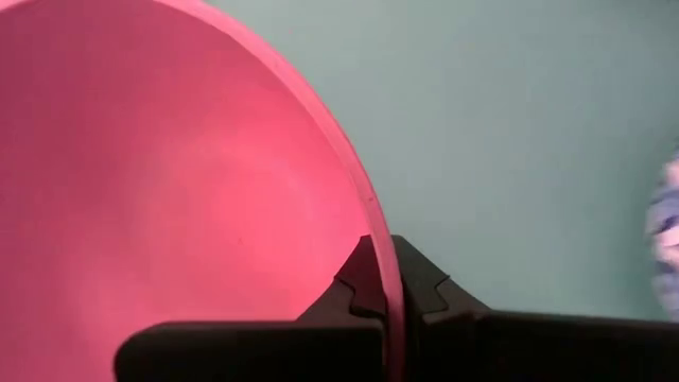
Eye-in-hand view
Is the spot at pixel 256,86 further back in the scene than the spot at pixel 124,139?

no

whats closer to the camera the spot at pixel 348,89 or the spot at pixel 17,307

The nearer one is the spot at pixel 17,307.

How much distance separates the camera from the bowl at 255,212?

It's about 134 millimetres away.

